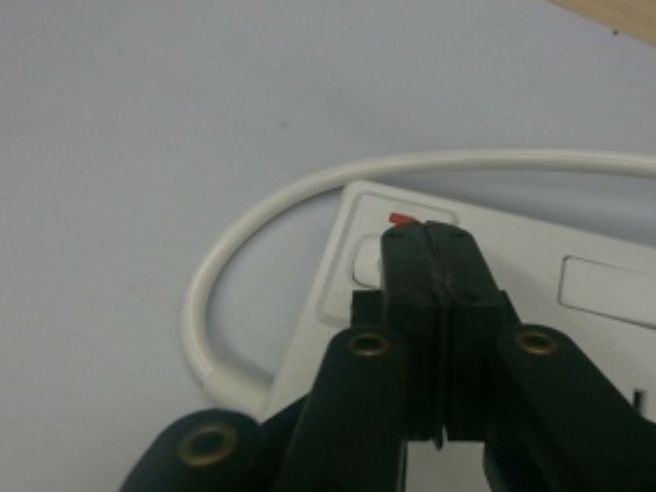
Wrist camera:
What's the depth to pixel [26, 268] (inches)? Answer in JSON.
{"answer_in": 6.8}
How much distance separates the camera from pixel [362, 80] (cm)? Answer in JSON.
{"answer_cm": 19.0}
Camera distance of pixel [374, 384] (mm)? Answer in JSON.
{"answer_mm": 65}
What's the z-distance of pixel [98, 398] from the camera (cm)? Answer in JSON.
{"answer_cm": 15.2}
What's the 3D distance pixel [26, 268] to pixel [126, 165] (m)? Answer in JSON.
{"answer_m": 0.046}
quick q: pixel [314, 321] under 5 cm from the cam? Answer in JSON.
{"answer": false}
